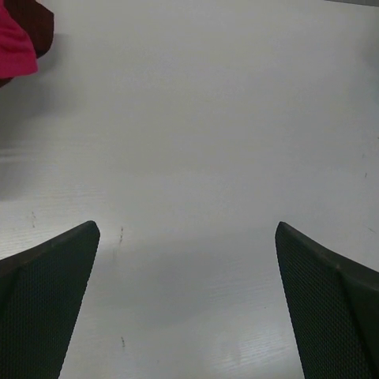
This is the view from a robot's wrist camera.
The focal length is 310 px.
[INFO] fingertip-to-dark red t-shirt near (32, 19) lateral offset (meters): left 0.181
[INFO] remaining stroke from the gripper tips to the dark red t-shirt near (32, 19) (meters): 0.284
